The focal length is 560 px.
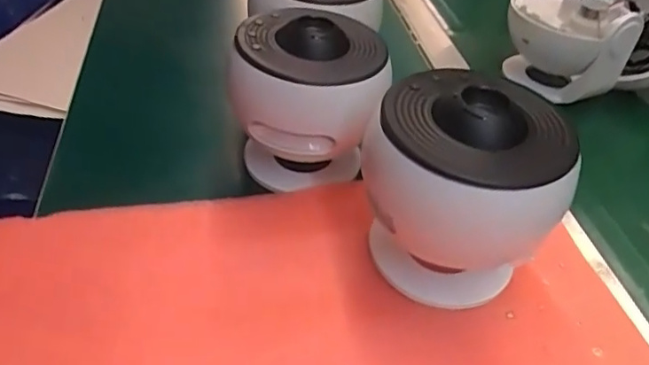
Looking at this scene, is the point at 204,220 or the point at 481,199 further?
the point at 204,220

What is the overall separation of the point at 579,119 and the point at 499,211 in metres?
0.337

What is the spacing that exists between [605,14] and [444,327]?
335mm

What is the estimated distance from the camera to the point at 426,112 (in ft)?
0.973

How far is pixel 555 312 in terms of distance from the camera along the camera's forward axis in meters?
0.347

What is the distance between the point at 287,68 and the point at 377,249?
0.128 meters

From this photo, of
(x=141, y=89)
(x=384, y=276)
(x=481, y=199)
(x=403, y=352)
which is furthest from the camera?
(x=141, y=89)

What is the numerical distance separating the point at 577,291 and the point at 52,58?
89.8cm

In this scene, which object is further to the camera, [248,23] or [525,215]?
[248,23]

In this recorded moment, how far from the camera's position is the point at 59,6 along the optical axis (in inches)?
37.99

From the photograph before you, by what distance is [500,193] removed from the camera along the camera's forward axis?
0.272 meters

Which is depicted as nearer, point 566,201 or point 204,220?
point 566,201

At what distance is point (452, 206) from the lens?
0.279 metres

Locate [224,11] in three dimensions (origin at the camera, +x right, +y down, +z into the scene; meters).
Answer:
(-0.126, -0.216, 0.708)

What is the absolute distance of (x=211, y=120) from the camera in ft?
3.200

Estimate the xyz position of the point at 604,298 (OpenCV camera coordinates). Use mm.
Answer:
(174, 72, 354)

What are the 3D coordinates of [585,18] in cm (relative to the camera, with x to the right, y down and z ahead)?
(23.2, -14.6, 50.4)

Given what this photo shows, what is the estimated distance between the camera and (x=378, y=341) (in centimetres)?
32.3

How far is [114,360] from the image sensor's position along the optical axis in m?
0.303

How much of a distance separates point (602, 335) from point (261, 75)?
0.257 metres

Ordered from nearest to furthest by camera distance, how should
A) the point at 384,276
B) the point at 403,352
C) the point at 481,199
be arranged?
the point at 481,199 → the point at 403,352 → the point at 384,276

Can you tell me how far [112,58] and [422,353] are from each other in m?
0.883

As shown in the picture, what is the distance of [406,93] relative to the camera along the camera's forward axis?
0.314 meters
